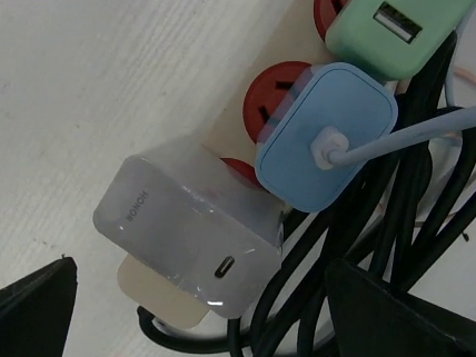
(1) Which is horizontally closer to the image's left edge, the white charger block at (181,211) or the blue charger? Return JSON.
Solution: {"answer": "the white charger block"}
(2) For the slowest grab of the blue charger, should the gripper parked at the right or left edge of the picture be used? Return JSON.
Solution: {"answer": "left"}
(3) Viewing this photo on a small screen that starts at the top and scrolls down, which of the white charger block at (181,211) or the blue charger comes into view last? Return JSON.
Solution: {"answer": "the white charger block"}
